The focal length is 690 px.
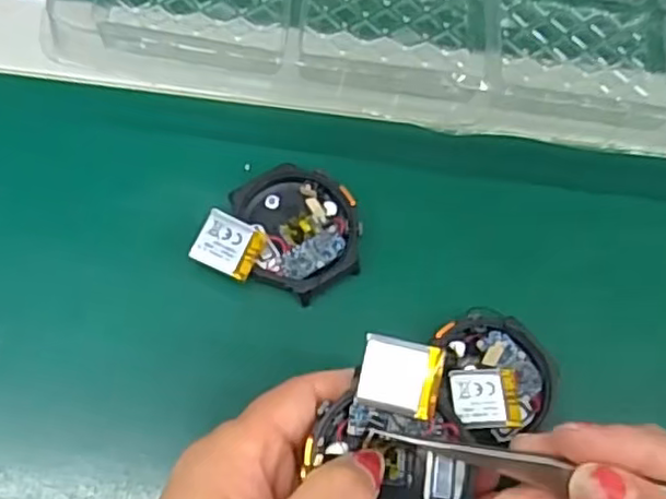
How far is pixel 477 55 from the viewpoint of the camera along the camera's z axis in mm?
266

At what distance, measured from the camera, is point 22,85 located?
0.294 metres

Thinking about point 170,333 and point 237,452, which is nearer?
point 237,452

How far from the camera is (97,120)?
0.954 feet

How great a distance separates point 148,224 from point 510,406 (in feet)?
0.511

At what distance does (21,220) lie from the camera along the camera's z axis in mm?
272

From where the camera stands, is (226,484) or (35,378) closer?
(226,484)

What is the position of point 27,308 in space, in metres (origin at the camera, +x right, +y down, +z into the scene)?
(-0.118, 0.023, 0.255)

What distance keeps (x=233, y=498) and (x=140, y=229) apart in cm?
13.1

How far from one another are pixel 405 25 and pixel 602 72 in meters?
0.077

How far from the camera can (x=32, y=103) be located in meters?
0.292

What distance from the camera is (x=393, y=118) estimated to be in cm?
25.0

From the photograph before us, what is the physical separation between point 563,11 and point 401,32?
0.221 feet

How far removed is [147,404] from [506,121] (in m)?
0.166

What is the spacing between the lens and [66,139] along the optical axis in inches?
11.31

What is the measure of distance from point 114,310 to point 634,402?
7.95 inches

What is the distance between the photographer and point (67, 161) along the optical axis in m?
0.284

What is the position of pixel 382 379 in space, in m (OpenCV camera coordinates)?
(0.014, 0.038, 0.203)

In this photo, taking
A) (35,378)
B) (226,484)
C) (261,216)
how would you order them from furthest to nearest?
(261,216) → (35,378) → (226,484)

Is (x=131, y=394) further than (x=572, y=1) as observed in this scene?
No

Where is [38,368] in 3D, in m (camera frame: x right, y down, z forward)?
(-0.110, 0.044, 0.245)

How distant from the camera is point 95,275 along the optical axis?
264 millimetres

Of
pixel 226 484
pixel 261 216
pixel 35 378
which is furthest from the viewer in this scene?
pixel 261 216
